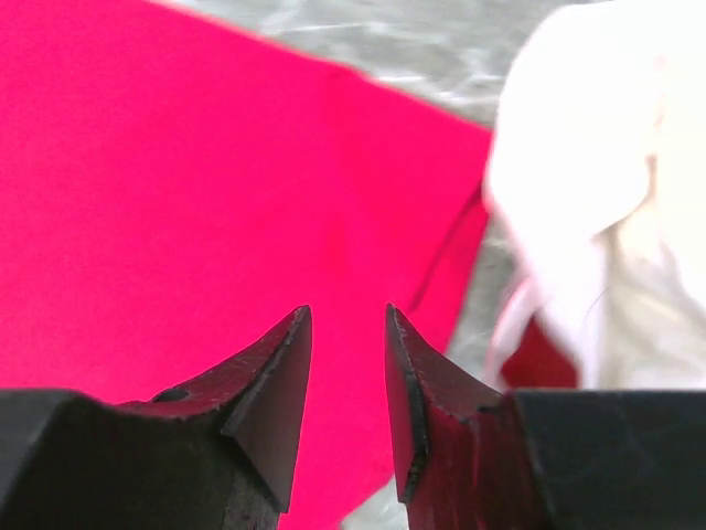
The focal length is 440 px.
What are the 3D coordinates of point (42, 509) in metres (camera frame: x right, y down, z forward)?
(-0.024, 0.019, 0.033)

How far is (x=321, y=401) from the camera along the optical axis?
27.3cm

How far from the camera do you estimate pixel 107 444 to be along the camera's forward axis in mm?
40

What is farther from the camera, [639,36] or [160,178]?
[160,178]

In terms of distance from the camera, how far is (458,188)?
242 mm

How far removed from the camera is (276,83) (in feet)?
0.771

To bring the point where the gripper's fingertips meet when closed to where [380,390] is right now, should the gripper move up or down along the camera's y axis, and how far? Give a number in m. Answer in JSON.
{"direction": "down", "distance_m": 0.061}

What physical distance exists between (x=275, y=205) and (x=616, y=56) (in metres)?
0.175

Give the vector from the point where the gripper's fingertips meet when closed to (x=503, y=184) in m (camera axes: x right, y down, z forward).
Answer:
(0.055, -0.046, 0.003)

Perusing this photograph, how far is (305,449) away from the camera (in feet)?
0.898

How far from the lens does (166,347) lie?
0.885 feet

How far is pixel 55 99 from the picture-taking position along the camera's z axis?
0.242 metres

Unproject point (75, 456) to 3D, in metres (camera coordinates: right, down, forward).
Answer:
(-0.024, 0.016, 0.036)

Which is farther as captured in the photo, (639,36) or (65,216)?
(65,216)

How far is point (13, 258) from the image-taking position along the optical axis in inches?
10.33

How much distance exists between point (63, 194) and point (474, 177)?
239 millimetres

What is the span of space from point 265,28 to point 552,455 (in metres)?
0.256

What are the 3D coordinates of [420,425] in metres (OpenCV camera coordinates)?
(0.008, 0.022, 0.059)

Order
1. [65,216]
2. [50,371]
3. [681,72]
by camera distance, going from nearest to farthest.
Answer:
[681,72] < [65,216] < [50,371]

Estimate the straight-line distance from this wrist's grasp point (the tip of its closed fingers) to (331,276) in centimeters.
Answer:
10.9

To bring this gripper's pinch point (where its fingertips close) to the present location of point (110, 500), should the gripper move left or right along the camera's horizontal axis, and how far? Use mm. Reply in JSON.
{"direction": "left", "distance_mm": 19}

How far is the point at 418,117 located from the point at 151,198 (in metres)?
0.159

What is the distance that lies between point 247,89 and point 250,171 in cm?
4.4

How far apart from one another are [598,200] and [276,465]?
0.134 meters

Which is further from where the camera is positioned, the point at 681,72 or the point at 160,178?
the point at 160,178

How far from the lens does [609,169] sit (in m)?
0.151

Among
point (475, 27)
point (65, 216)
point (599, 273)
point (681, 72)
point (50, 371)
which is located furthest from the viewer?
point (50, 371)
